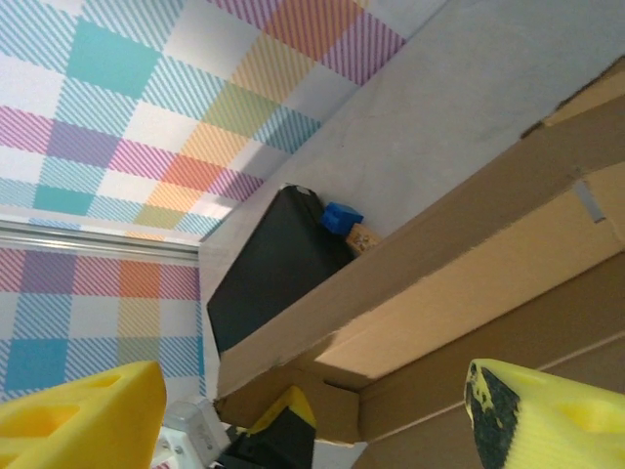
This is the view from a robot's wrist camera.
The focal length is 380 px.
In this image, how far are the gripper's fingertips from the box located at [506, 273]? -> roughly 23.4 centimetres
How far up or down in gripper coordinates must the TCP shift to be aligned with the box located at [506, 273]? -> The gripper's vertical error to the box located at [506, 273], expressed in its own frame, is 7.5 centimetres down.
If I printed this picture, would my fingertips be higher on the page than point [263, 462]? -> Yes.
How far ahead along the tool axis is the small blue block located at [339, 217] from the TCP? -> 38.2 centimetres ahead.
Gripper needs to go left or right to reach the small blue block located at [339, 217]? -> Should be right.
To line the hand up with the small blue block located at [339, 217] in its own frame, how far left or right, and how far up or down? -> The gripper should go 3.6 centimetres to the right and 12.3 centimetres down.
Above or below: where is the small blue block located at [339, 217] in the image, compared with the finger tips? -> The small blue block located at [339, 217] appears above the finger tips in the image.
